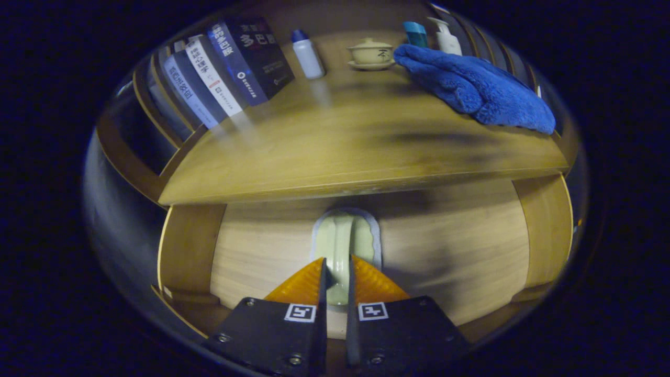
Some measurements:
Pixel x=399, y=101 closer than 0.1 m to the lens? No
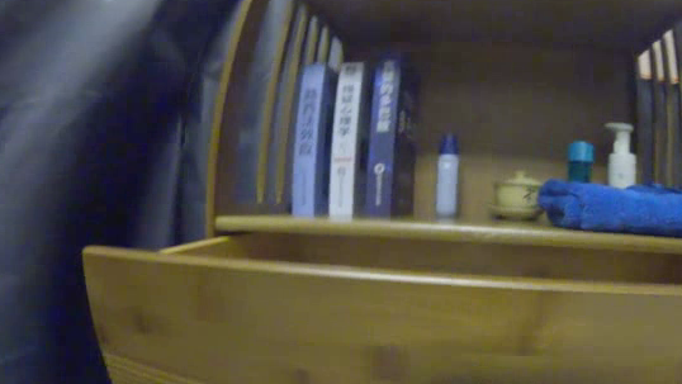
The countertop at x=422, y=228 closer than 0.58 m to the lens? Yes
